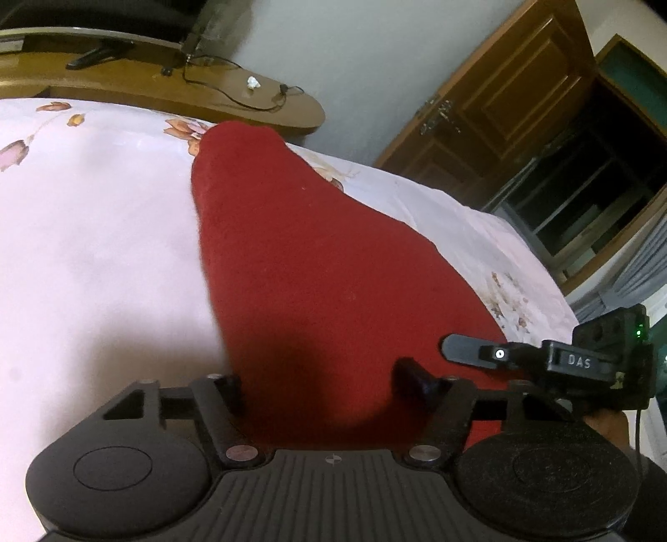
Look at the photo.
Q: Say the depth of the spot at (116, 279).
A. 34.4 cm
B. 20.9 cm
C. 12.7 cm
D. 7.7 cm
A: C. 12.7 cm
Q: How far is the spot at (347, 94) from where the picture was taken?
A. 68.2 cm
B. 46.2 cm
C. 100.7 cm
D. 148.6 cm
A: C. 100.7 cm
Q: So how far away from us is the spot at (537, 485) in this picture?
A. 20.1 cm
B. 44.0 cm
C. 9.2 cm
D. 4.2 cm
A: D. 4.2 cm
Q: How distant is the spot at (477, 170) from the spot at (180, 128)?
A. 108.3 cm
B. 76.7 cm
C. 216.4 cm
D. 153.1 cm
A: D. 153.1 cm
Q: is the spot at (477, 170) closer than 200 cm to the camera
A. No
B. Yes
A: B. Yes
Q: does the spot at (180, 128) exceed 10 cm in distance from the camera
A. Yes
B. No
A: A. Yes
